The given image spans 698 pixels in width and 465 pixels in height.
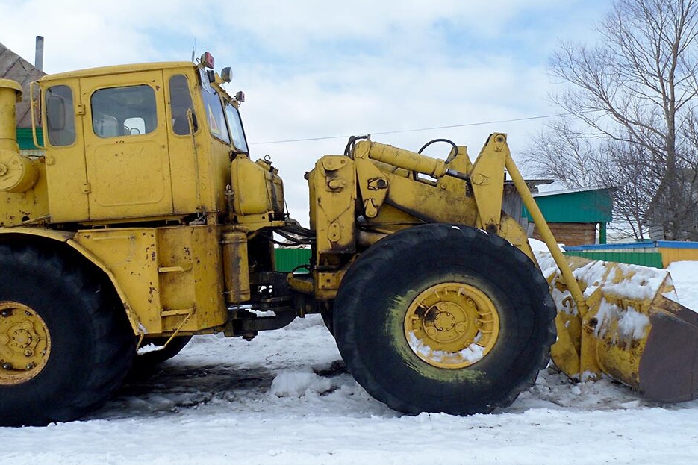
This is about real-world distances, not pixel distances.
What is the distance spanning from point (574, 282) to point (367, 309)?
6.28ft

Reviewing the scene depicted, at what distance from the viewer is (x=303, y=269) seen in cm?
586

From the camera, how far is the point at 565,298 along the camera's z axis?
17.5ft

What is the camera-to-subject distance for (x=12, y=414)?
166 inches

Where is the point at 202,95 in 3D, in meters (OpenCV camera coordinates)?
(-1.17, -1.10, 4.69)

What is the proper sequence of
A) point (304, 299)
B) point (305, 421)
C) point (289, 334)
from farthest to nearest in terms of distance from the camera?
1. point (289, 334)
2. point (304, 299)
3. point (305, 421)

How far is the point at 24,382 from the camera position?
14.0 ft

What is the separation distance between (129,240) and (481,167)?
9.11 ft

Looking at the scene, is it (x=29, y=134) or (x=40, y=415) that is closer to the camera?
(x=40, y=415)

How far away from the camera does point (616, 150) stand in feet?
70.8

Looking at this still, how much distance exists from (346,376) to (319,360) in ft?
3.44

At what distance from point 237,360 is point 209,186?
120 inches

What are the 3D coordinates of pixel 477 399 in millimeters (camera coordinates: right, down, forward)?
(924, 1210, 4376)

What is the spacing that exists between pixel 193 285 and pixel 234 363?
2683mm

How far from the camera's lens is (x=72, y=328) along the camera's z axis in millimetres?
4220

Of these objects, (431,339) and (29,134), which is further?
(29,134)

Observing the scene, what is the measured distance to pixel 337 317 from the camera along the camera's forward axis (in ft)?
14.4

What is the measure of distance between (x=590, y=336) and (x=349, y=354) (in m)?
2.08

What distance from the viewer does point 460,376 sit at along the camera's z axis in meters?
4.40

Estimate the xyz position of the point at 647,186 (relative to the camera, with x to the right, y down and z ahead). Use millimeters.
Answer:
(10161, -1583, 20885)

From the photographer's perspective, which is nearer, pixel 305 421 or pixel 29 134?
pixel 305 421

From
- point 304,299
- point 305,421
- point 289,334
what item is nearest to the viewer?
point 305,421

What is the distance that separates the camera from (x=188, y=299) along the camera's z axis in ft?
14.2
